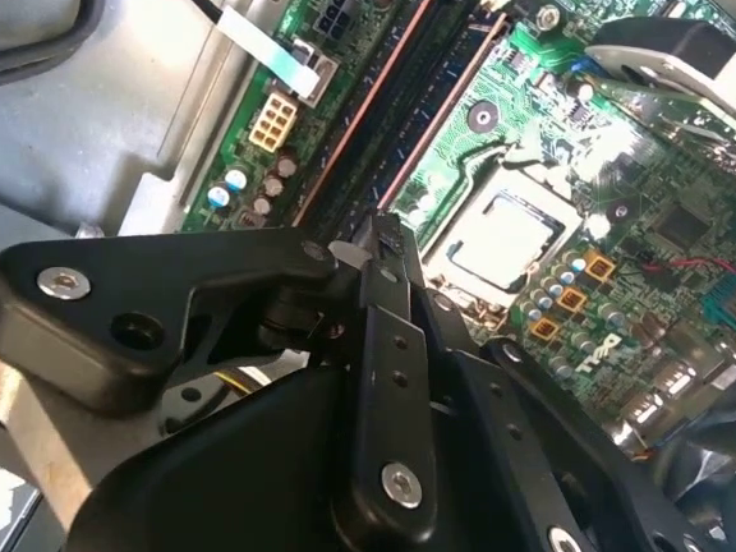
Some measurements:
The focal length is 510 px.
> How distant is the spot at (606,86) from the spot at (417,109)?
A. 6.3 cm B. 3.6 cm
A. 6.3 cm
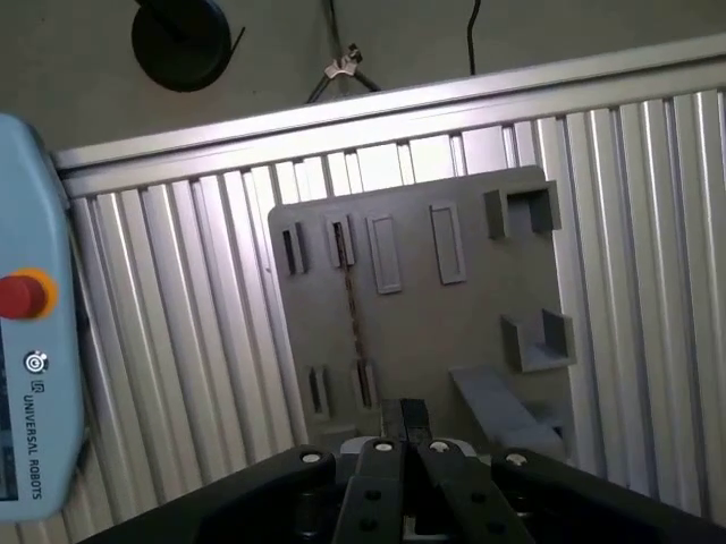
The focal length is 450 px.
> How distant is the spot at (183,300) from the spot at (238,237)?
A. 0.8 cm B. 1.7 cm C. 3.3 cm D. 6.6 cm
D. 6.6 cm
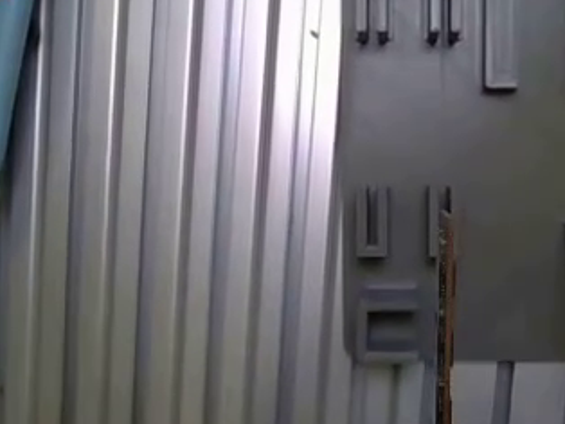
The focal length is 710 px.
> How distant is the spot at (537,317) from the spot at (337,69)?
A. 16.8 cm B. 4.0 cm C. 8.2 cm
A. 16.8 cm
